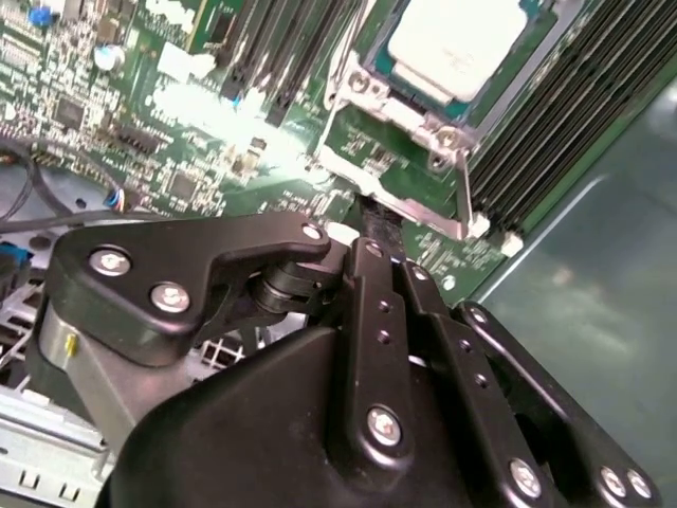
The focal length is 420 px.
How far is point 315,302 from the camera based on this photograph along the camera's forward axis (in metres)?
0.12

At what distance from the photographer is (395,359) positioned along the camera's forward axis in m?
0.08

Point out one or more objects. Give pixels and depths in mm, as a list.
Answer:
- thin metal locking lever (464, 194): 195 mm
- silvery cpu cover (400, 104): 179 mm

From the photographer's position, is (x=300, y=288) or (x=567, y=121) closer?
(x=300, y=288)

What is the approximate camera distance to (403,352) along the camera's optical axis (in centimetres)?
8.1

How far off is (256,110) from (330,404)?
0.13 metres

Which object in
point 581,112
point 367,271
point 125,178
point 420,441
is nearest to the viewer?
point 420,441

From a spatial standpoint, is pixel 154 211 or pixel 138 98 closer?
pixel 138 98

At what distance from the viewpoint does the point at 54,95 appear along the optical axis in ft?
0.61

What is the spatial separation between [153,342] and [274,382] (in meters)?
0.02

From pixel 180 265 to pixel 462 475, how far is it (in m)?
0.06

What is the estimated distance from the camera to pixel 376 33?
16.8 cm

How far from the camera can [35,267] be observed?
0.732ft

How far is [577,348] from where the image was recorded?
15.9 cm

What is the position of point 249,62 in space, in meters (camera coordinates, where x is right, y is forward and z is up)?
(-0.036, 0.171, 0.077)

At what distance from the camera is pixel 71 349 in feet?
0.23

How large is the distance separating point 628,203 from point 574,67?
0.198 ft

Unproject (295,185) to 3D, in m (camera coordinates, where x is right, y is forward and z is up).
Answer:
(-0.020, 0.205, 0.032)
